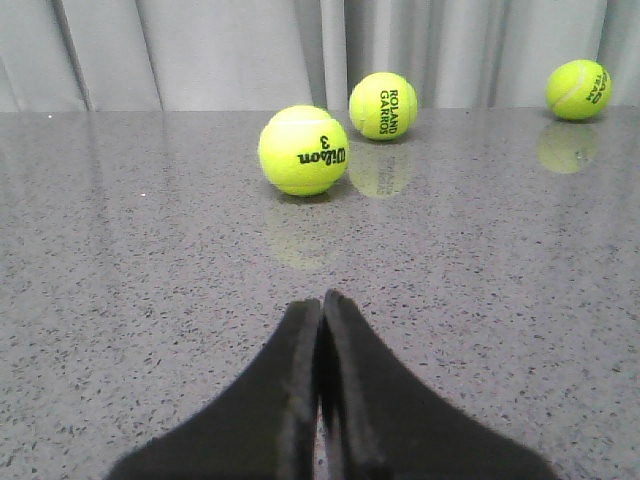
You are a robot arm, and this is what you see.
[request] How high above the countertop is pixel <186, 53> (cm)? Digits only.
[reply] 7.0
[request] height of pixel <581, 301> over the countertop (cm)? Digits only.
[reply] 0.0
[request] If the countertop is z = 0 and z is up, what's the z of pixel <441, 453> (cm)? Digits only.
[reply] 9.8
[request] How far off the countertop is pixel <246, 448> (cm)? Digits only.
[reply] 9.9
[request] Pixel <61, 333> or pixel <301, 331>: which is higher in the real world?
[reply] pixel <301, 331>
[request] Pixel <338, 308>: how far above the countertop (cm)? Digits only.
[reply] 8.5
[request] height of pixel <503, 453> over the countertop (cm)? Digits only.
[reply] 9.8
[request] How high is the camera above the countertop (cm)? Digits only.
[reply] 15.1
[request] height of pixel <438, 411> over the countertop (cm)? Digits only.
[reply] 9.5
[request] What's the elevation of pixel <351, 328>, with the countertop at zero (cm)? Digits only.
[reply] 8.7
